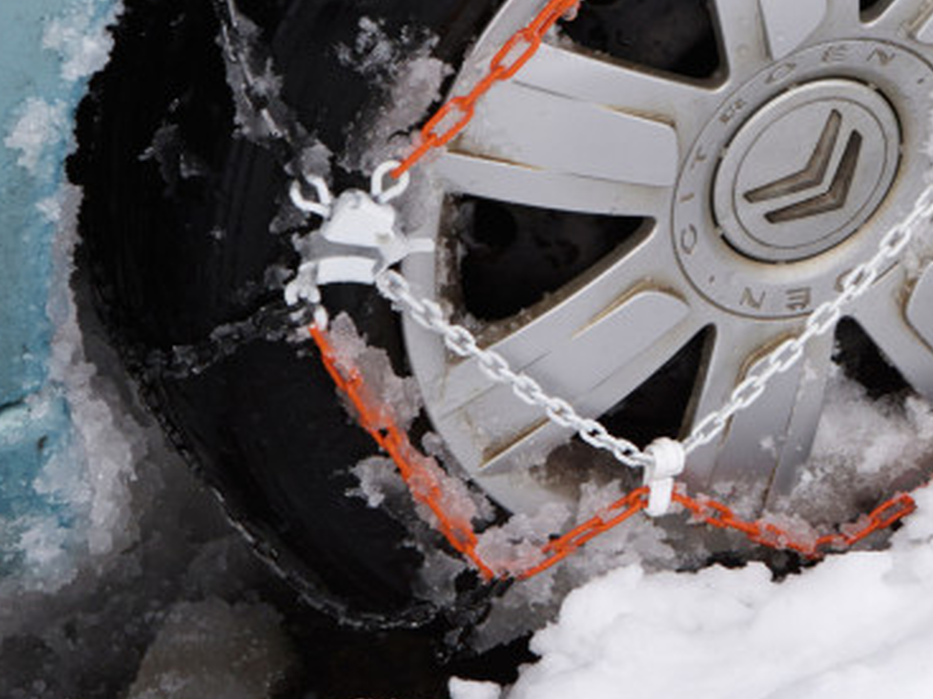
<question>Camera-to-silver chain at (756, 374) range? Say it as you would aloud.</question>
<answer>One hundred thirty-six centimetres.</answer>
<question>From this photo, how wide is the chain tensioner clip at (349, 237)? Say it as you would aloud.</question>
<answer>Six centimetres.</answer>
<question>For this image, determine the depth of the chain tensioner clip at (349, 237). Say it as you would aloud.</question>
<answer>One hundred twenty-two centimetres.</answer>
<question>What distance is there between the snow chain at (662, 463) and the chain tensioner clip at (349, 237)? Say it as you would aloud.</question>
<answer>Twenty centimetres.</answer>
